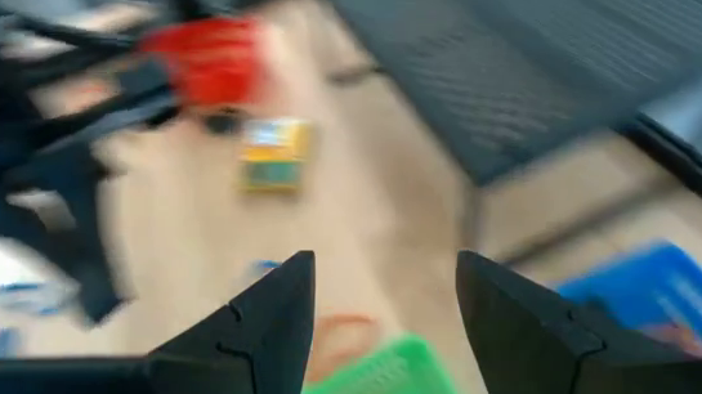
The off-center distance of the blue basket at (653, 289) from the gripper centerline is 0.21 m right.
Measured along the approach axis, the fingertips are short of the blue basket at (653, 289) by 0.17 m.
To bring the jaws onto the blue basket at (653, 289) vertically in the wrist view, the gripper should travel 0.12 m down.
